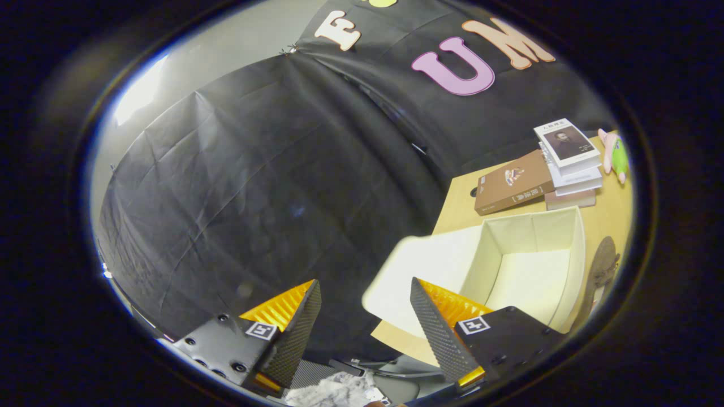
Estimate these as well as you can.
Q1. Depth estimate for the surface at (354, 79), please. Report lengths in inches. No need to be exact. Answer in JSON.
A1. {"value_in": 30}

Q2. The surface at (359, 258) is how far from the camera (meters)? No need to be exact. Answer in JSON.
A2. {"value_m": 0.70}

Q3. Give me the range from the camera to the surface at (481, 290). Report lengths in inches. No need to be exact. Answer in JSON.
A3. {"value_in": 11}

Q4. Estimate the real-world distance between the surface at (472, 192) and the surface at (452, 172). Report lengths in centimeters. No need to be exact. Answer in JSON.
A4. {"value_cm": 32}

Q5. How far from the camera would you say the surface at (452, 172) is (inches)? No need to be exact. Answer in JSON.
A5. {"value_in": 37}

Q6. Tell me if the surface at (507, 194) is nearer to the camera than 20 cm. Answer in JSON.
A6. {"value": false}

